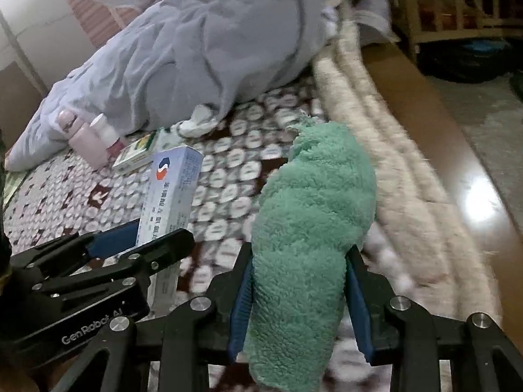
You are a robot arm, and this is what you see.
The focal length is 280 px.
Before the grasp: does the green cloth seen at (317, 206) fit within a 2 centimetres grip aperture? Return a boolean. false
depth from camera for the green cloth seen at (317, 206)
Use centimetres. 10.7
